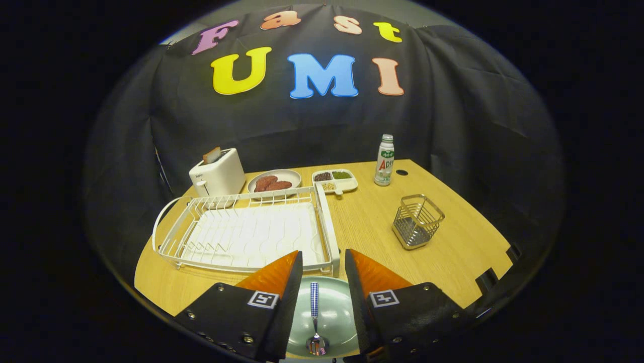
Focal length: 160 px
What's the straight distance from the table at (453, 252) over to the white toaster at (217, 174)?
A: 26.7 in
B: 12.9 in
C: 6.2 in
A: 26.7 in
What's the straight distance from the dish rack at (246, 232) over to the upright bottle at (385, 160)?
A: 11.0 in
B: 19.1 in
B: 19.1 in
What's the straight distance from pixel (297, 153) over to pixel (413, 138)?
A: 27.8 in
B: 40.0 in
A: 27.8 in
